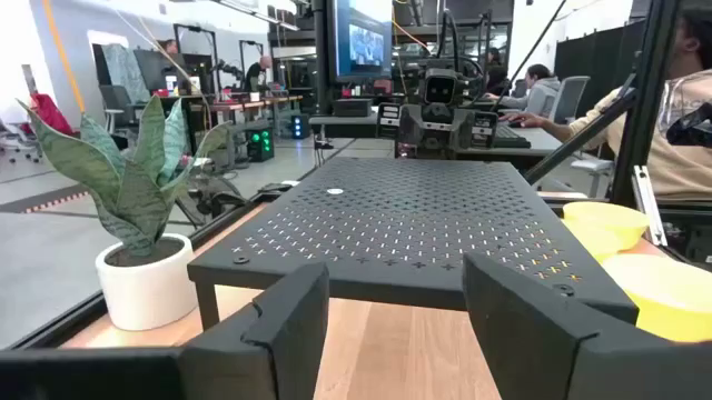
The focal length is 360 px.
<question>If the robot shifts sideways to the camera's left, does it go toward or away from the plant pot at (149, 289)?
[A] toward
[B] away from</question>
<answer>[A] toward</answer>
<question>To get the plant pot at (149, 289) out of the picture by the shortest sideways route, do I slide it left or right?
[A] right
[B] left</question>
<answer>[B] left</answer>
